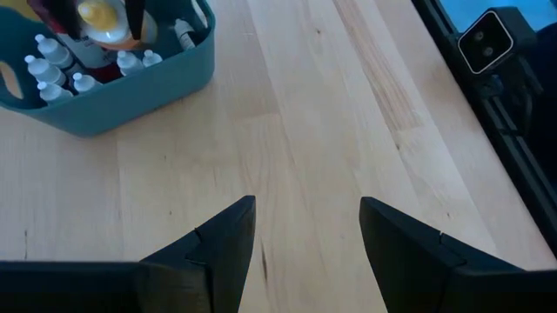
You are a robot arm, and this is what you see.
Estimate the distance between the fingertips and the yellow cap at pixel x=97, y=12. In inches, please.
=> 6.0 inches.
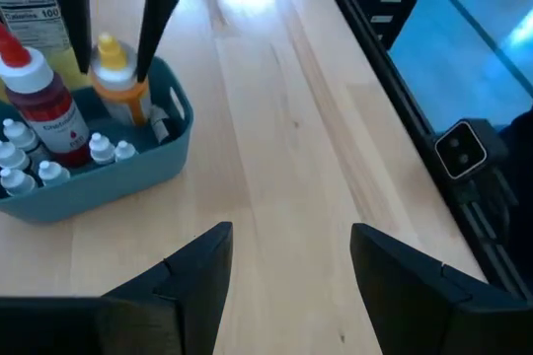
Estimate the distance between the fingertips and the red-capped bottle at pixel x=38, y=94. In inches, please.
=> 7.8 inches.
